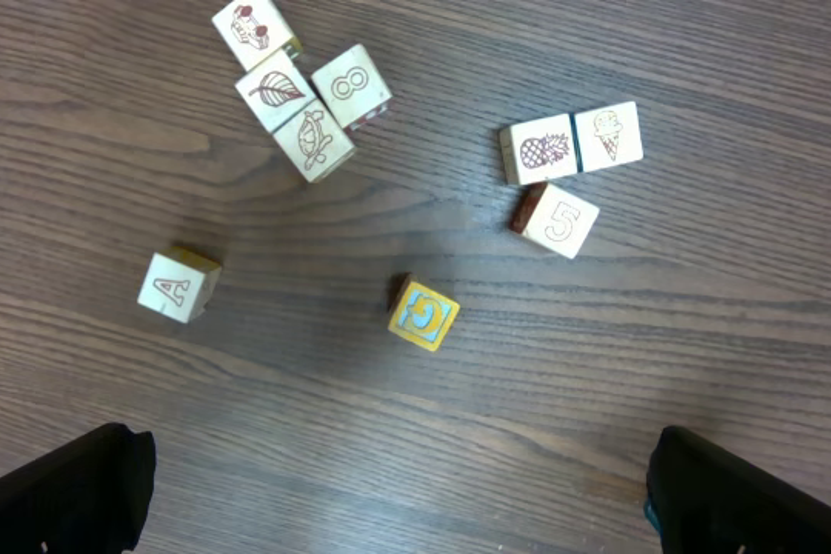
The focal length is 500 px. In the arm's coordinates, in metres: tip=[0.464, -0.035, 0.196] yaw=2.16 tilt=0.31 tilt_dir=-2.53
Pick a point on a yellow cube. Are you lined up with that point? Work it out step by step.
Yellow cube: pixel (427, 310)
Where the gripper would land: (383, 285)
Gap right in the picture ~ 0.023 m
Gap up in the picture ~ -0.008 m
Picture right, in the arm's axes = (cos(yaw), sin(yaw)) = (cos(2.16), sin(2.16)) = (-0.556, 0.831)
Picture up, in the arm's axes = (-sin(yaw), cos(yaw)) = (-0.831, -0.556)
Move = gap right * picture right + gap up * picture up = 0.023 * (-0.556, 0.831) + (-0.008) * (-0.831, -0.556) = (-0.006, 0.024) m
Target = tip + move = (0.464, -0.035) + (-0.006, 0.024) = (0.458, -0.011) m
Distance to move = sqrt((-0.006)**2 + 0.024**2) = 0.025 m
Lined up (within 0.02 m)? 0.025 >= 0.02, so no
